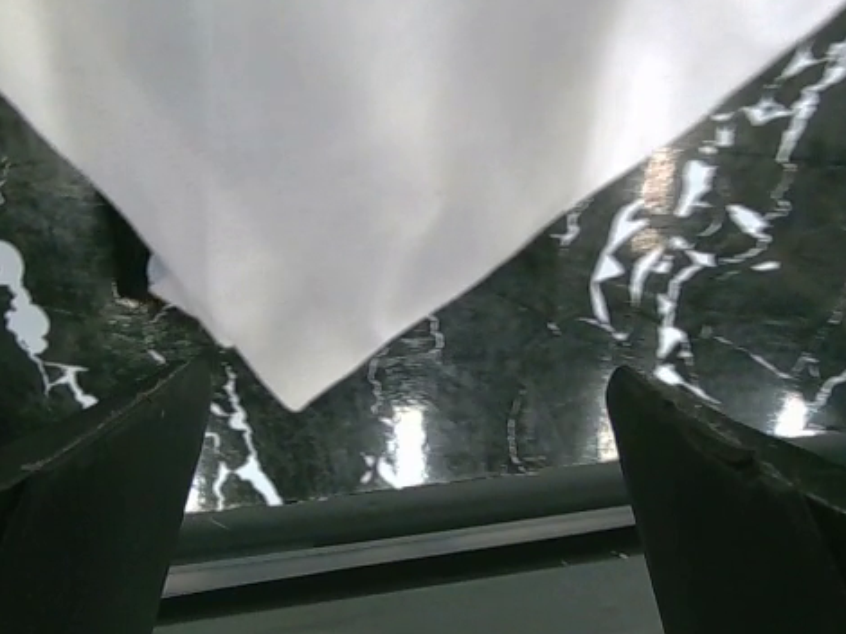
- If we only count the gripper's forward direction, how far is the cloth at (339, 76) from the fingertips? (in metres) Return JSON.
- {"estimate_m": 0.043}
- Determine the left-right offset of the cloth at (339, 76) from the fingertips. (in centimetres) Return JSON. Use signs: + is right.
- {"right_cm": -1.4}
